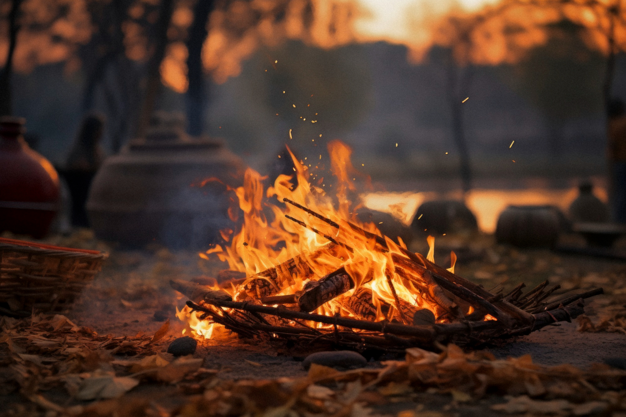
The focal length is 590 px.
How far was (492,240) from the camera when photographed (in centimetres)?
920

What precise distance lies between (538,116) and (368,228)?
78.3 metres

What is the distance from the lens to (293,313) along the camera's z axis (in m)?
3.22

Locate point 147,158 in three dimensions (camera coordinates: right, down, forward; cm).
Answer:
(-224, -68, 795)

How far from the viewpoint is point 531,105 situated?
47.8 m

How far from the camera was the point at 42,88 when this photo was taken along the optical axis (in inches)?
2061

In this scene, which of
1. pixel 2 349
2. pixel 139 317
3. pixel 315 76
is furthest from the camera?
pixel 315 76

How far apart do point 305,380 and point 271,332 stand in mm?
746

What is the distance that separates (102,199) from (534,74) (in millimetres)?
40906

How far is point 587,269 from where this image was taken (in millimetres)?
6648

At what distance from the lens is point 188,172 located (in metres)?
7.80

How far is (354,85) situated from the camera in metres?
45.4

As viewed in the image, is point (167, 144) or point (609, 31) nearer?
point (167, 144)

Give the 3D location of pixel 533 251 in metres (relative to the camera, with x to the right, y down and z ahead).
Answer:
(3.04, 0.60, 8.13)

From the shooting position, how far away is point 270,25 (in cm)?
1587

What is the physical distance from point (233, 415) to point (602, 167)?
45913 millimetres

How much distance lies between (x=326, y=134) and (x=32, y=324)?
47138 millimetres

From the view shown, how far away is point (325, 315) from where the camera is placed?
11.0ft

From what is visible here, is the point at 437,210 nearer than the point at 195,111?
Yes

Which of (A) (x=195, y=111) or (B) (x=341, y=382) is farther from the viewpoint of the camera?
(A) (x=195, y=111)

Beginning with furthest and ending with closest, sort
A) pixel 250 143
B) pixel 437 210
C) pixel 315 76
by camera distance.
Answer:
pixel 250 143 → pixel 315 76 → pixel 437 210

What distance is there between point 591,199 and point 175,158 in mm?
7765

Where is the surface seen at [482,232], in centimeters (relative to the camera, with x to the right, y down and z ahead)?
(290, 42, 1007)
